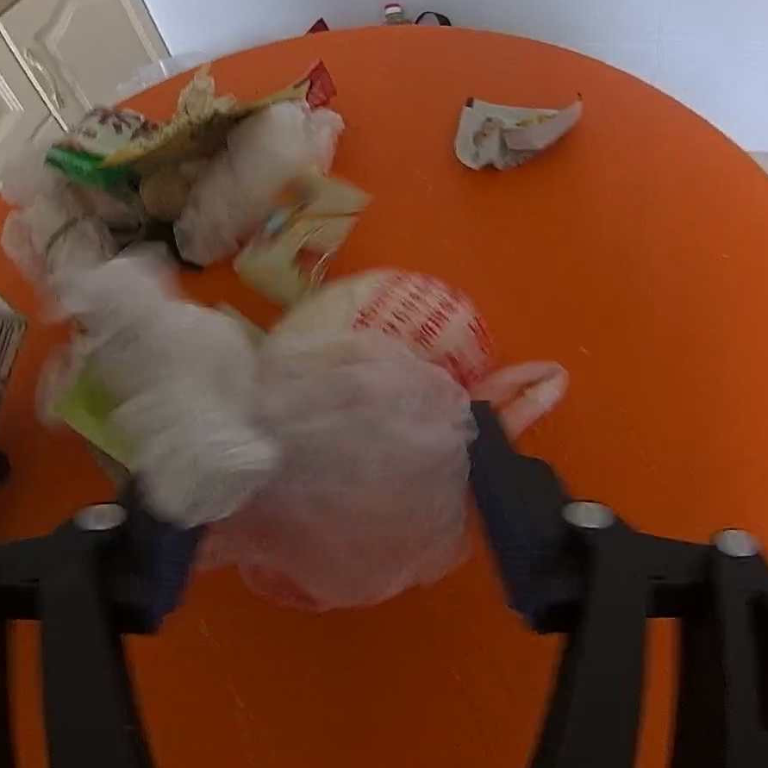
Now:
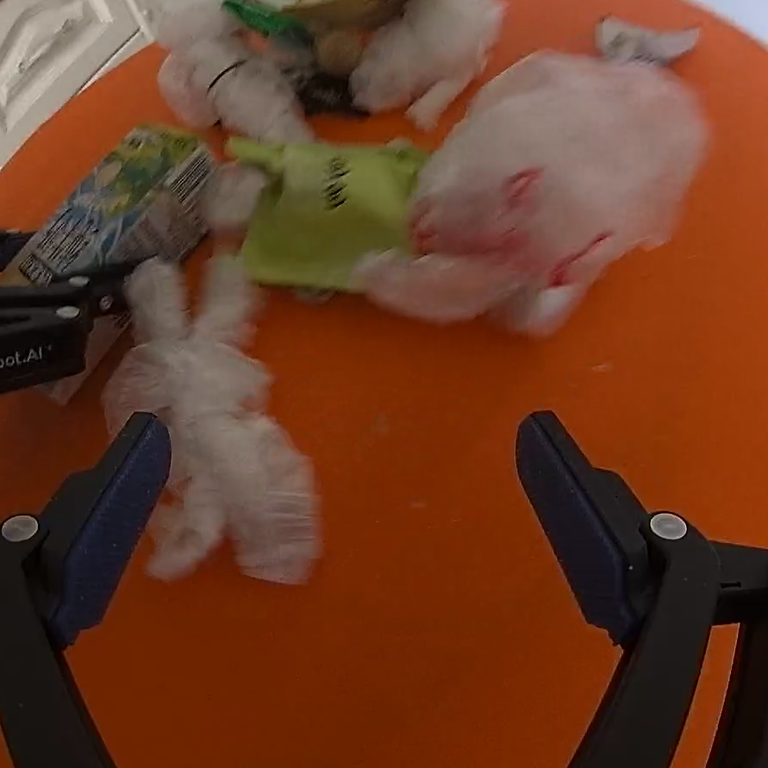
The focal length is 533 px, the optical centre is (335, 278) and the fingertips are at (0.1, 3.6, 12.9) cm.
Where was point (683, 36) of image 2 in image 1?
[560, 117]
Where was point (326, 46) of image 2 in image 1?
[149, 192]
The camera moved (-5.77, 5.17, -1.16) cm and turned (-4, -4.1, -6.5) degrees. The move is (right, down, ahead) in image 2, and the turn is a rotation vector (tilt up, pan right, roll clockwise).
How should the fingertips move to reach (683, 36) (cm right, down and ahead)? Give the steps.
Match in image 1: (560, 117)
Lens distortion: too large to triangulate
Depth by eye ~ 21.6 cm
Right of the camera ~ 18.5 cm
Down from the camera ~ -12.8 cm
Offset = (right, down, depth) - fingertips = (18.5, -12.8, 21.6) - (0.1, 3.6, 12.9) = (18.4, -16.4, 8.7) cm
Between the fingers? no
